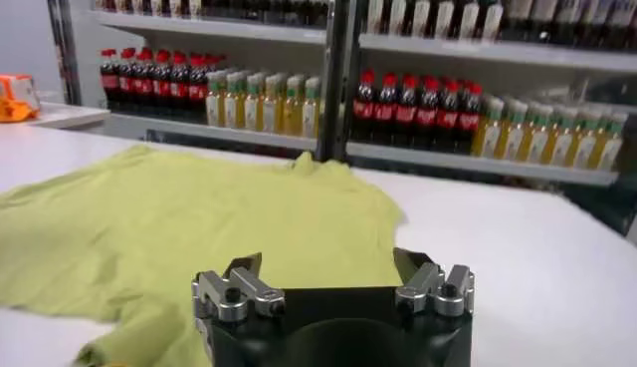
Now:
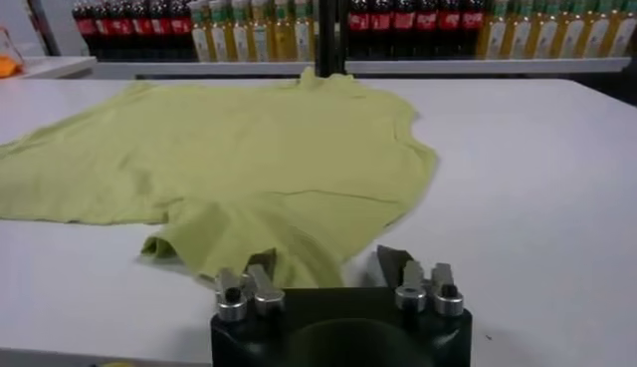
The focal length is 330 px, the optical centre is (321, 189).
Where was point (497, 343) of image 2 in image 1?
out of view
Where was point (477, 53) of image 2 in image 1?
[472, 151]
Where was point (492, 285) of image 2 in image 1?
out of view
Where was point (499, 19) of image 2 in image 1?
[493, 124]
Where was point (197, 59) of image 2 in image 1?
[207, 123]
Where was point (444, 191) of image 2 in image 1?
hidden
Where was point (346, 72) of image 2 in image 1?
[346, 155]
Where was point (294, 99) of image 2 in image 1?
[286, 181]
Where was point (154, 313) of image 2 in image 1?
out of view
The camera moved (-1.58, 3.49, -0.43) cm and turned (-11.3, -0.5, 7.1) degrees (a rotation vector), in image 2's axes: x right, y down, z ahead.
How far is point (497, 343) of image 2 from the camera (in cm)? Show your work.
Same point in image 1: out of view, so can't triangulate
Depth by eye ~ 19.2 cm
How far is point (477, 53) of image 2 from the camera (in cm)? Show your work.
Same point in image 1: (472, 151)
Lens distortion: small
Without the rotation = (472, 151) rotated by (11.3, 0.5, -7.1) degrees = (473, 62)
Shift in y = 62 - 53 = 9 px, too small to triangulate
Depth by eye ~ 108.7 cm
